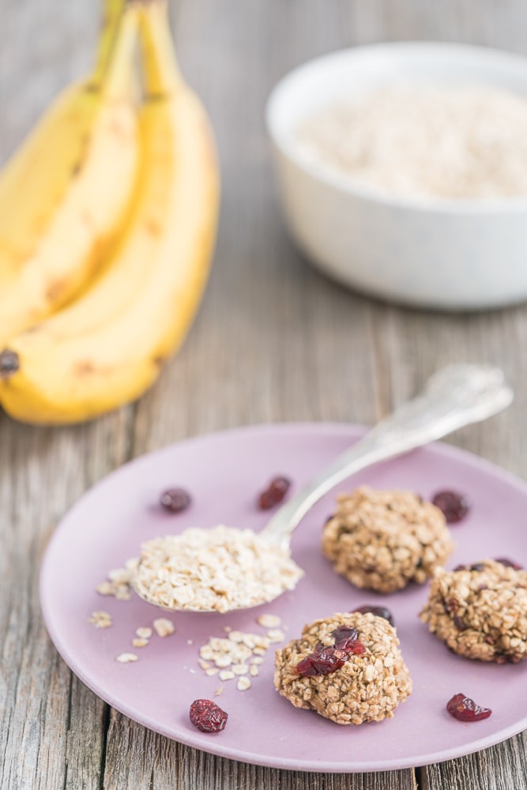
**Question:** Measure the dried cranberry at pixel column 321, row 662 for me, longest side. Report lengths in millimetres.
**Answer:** 18 mm

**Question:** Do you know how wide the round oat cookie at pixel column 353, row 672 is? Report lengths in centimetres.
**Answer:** 4.6 cm

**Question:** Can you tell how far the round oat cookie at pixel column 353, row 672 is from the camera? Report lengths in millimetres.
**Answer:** 510 mm

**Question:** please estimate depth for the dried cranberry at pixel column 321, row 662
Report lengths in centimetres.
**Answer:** 51.1 cm

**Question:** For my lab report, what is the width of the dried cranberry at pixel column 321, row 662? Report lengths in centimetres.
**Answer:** 1.0 cm

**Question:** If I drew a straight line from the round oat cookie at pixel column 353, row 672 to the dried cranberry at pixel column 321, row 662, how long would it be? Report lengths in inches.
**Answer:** 0.5 in

